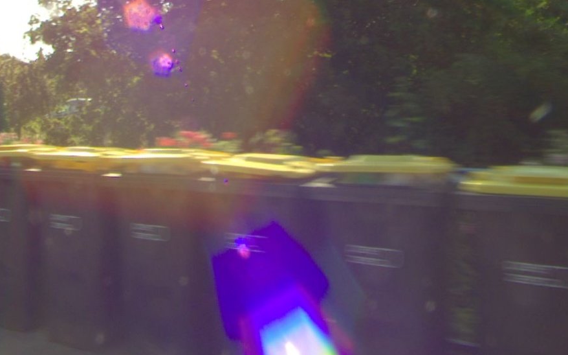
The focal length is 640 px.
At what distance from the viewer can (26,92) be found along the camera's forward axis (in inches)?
558

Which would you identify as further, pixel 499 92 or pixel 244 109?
pixel 244 109

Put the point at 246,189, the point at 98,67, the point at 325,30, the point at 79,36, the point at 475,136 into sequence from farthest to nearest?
the point at 325,30 → the point at 79,36 → the point at 98,67 → the point at 475,136 → the point at 246,189

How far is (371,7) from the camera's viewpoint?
14.9 metres

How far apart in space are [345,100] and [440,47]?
2.58 metres

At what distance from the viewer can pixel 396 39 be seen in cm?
1438

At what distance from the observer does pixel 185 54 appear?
40.3 ft

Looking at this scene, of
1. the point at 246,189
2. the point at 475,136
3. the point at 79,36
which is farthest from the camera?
the point at 79,36

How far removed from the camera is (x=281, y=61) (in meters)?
15.7

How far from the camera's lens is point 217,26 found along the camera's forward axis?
450 inches

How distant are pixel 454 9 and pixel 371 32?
1.90m

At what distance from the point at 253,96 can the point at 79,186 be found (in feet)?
34.4

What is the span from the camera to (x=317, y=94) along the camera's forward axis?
13.9m

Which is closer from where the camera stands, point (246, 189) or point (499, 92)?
point (246, 189)

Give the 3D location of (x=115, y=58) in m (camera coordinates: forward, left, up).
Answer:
(12.31, 3.38, 2.29)

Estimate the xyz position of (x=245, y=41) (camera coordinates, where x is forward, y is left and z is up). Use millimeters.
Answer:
(13877, 846, 2875)

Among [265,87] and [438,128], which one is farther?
[265,87]

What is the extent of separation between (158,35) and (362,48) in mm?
4530

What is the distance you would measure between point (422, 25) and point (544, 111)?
169 inches

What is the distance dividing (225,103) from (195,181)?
9.34 m

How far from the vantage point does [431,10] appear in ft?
46.9

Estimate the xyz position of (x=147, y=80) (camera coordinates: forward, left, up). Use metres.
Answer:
(12.05, 2.66, 1.80)

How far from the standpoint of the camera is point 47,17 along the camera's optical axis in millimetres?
13409
